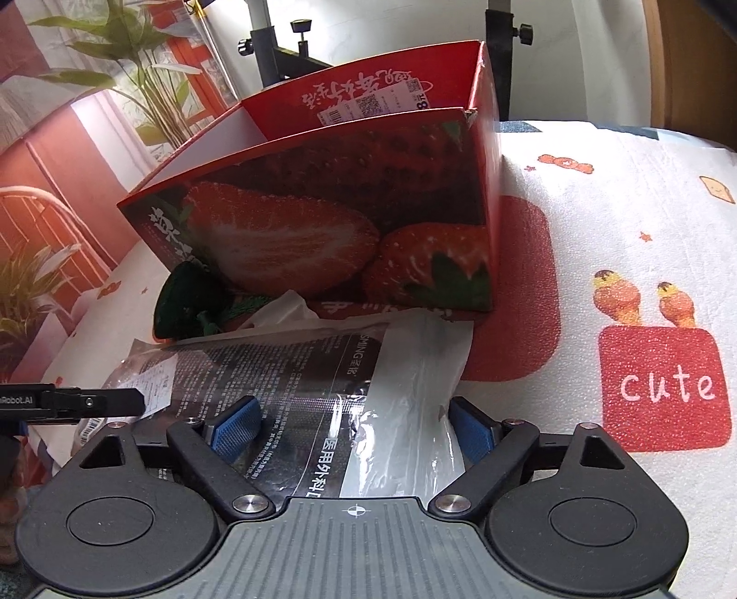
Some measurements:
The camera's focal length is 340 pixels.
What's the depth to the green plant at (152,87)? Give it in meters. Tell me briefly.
Looks like 0.497 metres.

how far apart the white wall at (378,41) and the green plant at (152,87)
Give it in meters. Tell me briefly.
Roughly 0.709 metres.

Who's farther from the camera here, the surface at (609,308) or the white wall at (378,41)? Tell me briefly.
The white wall at (378,41).

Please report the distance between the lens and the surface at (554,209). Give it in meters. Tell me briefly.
Roughly 0.240 metres from the viewpoint.

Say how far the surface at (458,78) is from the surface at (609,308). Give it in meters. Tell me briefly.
Somewhere around 0.256 metres.

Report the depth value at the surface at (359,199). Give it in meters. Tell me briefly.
Somewhere near 0.169 metres.

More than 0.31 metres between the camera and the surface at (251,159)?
No

